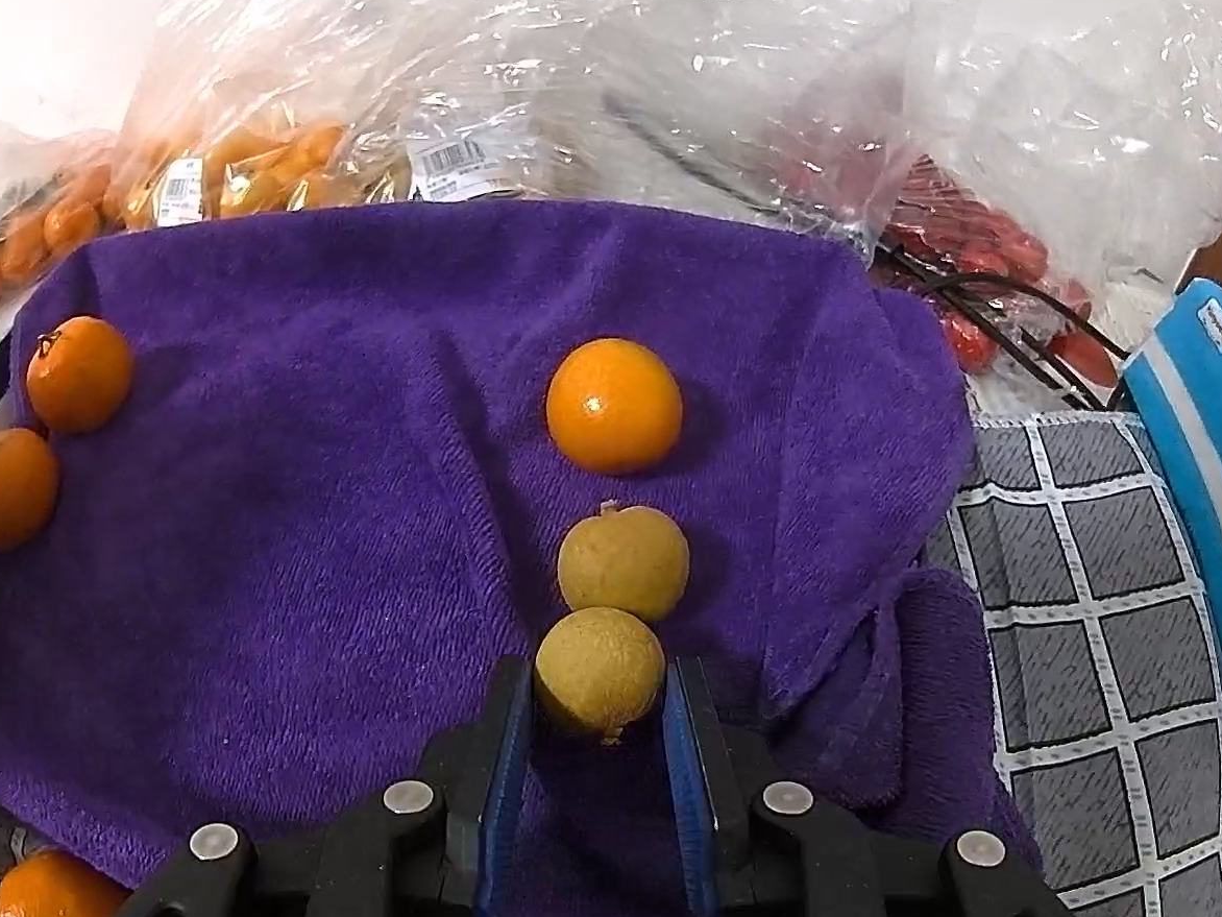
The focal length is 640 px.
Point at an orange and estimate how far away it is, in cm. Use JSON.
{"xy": [612, 403], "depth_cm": 15.0}
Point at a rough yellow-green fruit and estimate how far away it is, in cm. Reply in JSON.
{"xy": [600, 667], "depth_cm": 11.1}
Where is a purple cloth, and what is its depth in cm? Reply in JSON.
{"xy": [282, 573], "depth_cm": 15.0}
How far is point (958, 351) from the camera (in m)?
0.197
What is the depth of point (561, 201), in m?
0.189
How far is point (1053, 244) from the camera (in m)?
0.214
